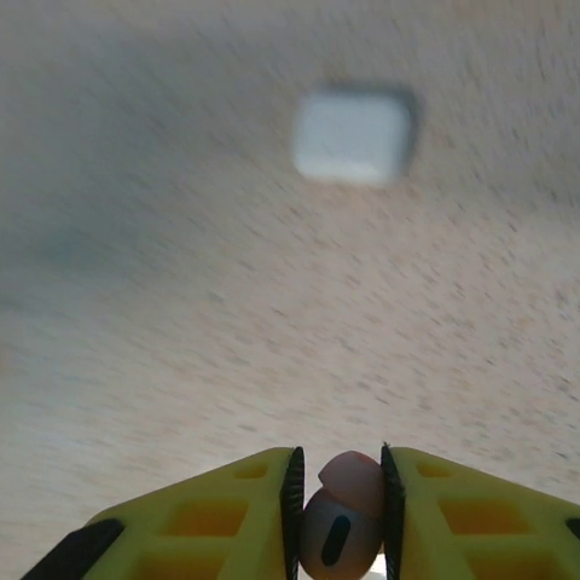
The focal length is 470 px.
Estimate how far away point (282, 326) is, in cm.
25.7
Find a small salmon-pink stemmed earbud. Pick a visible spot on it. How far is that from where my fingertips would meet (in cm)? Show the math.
Where the fingertips would meet: at (341, 470), depth ≈ 9.3 cm
Small salmon-pink stemmed earbud: at (341, 537), depth ≈ 8.1 cm
Ahead = object depth - fingertip depth = 8.1 - 9.3 = -1.2 cm
Right of the fingertips ≈ 0.0 cm
Down from the fingertips ≈ 0.7 cm
Distance = √(ahead² + right² + down²) = √((-1.2)² + 0.0² + 0.7²) = 1.4 cm
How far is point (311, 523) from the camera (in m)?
0.08
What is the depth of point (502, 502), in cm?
6.8
